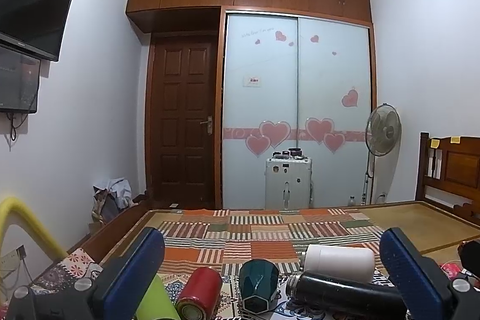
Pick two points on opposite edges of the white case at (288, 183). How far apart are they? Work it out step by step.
Physical span ≈ 35.6 cm
Endpoints: (265, 183), (310, 183)
Span in pixels = 310 − 265 = 45 px
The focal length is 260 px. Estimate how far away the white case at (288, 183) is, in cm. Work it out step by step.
Distance from the camera = focal length × physical span ÷ span in pixels = 260 × 35.6 ÷ 45 = 205.7 cm
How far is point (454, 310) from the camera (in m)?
0.053
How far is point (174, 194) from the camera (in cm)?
288.2
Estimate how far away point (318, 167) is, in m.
2.440
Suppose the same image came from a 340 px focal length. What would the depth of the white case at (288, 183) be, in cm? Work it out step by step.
Distance from the camera = focal length × physical span ÷ span in pixels = 340 × 35.6 ÷ 45 = 269.0 cm
